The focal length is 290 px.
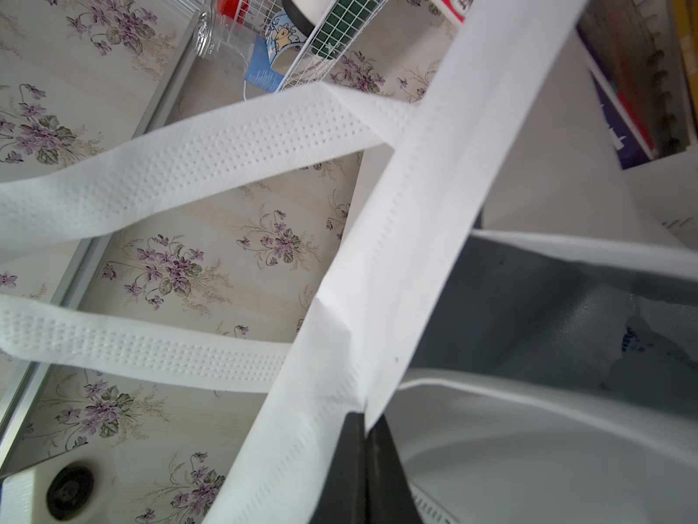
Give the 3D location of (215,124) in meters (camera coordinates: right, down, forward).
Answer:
(-0.045, -0.043, 0.100)

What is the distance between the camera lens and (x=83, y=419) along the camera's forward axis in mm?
451

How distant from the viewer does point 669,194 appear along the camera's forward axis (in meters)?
0.18

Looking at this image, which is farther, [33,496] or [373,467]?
[33,496]

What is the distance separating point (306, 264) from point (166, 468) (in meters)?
0.41

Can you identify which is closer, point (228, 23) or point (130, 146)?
point (130, 146)

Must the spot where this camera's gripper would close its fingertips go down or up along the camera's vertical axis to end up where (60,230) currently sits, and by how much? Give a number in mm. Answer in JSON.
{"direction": "up", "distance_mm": 60}

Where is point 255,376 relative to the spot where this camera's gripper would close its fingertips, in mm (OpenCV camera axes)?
(-43, -6, 28)

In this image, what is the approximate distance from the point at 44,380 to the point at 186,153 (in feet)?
1.65

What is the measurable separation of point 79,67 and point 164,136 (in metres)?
0.57

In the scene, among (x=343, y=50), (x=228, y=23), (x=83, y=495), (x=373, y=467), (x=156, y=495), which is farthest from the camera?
(x=156, y=495)

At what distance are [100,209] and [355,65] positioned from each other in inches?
23.58

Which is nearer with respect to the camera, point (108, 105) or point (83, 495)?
point (83, 495)

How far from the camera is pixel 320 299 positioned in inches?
4.39

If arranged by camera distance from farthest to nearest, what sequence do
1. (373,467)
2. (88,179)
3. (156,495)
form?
(156,495) > (88,179) > (373,467)

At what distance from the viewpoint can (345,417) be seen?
92 mm

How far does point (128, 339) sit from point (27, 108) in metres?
0.56

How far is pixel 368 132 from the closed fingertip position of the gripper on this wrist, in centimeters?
9.3

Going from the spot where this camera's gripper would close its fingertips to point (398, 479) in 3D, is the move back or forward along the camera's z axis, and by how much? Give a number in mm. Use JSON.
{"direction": "back", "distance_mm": 32}

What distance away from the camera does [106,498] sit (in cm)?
15.0

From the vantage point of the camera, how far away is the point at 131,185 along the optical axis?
0.340ft

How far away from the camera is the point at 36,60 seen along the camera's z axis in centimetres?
44.9

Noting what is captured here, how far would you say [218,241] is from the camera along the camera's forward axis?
1.853 feet

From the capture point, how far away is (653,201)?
0.640 ft

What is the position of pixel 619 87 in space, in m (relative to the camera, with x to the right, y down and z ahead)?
(0.143, -0.086, 0.149)

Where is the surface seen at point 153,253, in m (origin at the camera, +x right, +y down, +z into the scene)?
(-0.331, -0.013, 0.511)

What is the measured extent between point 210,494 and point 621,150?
706 mm
